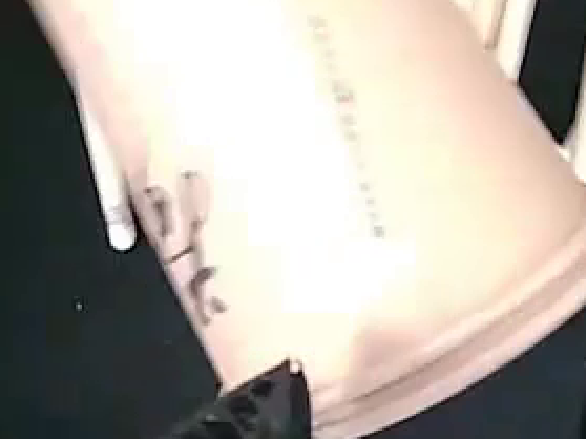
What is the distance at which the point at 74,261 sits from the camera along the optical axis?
0.224 m

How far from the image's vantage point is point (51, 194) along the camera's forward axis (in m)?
0.218

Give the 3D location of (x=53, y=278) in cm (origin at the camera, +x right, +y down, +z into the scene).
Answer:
(-5.5, 1.4, 22.7)

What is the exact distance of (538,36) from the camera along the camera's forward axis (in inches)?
7.22

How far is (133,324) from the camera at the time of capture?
229mm

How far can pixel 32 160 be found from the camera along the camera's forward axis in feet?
0.707

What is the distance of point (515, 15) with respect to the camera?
183 mm

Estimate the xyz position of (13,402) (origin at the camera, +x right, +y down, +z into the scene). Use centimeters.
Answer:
(-7.0, 4.6, 24.5)

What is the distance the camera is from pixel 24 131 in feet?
0.698

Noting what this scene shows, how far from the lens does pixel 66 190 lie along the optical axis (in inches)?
8.56

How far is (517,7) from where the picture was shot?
0.597 feet
